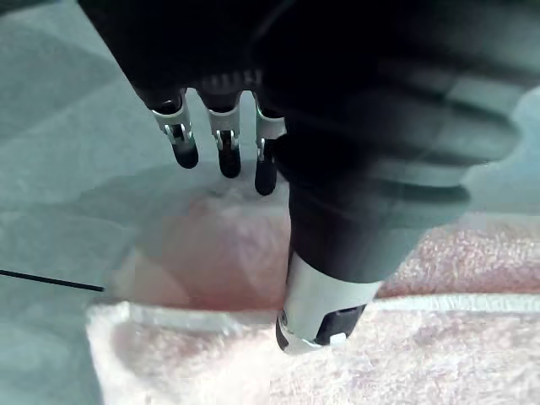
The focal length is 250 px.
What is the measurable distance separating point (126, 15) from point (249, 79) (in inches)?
1.31

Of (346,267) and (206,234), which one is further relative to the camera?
(206,234)

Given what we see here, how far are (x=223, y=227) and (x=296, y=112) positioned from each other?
115 mm

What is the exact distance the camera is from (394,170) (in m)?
0.05

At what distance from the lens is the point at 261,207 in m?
0.16

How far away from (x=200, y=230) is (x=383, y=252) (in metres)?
0.13

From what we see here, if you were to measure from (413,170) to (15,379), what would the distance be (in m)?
0.34

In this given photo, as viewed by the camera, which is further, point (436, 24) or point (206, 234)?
point (206, 234)

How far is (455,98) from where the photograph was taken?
0.159 ft

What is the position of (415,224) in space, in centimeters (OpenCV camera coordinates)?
(3.0, 0.3, 5.5)

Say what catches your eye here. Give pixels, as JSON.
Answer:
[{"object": "towel", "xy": [422, 355]}]

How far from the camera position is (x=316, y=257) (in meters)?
0.07

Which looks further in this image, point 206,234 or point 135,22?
point 206,234

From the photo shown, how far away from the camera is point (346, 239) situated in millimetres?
61

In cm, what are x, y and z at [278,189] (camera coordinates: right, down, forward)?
(0.0, -1.3, 15.6)

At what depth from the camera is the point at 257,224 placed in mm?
158

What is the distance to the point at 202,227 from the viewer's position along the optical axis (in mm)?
168

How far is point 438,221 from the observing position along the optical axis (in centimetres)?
5.8
